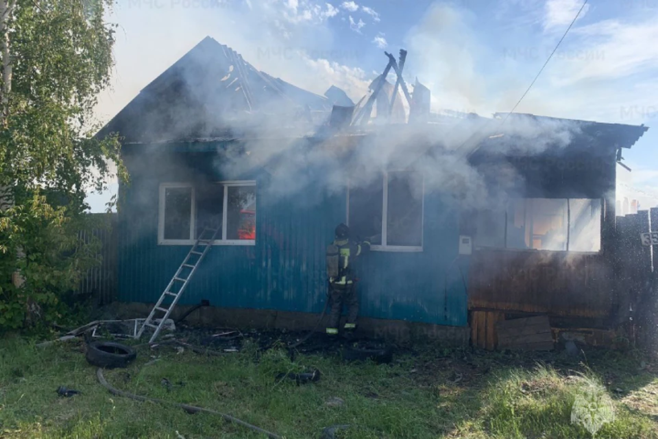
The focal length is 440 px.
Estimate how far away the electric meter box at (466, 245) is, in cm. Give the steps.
Edge pixels: (465, 235), (465, 255)
Actual size ≈ 30.8 cm
Apparent size = 255 − 235 = 20 px
Depth = focal length × actual size ÷ apparent size = 440 × 30.8 ÷ 20 = 677.6 cm
